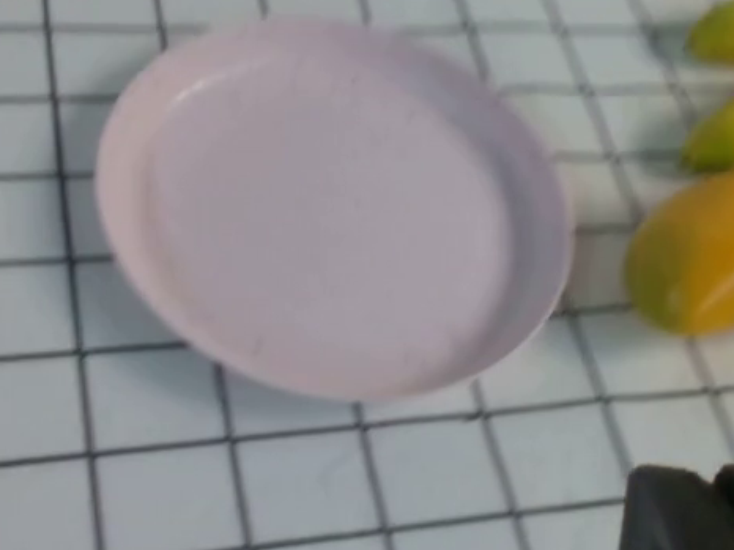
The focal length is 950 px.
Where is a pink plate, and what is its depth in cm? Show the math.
Location: (329, 215)
Edge pixels: (99, 161), (571, 260)
Span in the image = sqrt((571 - 99)^2 + (260 - 161)^2) = 482 px
Real span: about 18.6 cm
Depth = focal length * real span / span in the image = 950 * 18.6 / 482 = 36.7 cm
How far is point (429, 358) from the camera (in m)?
0.358
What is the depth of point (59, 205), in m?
0.370
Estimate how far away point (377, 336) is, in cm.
36.0
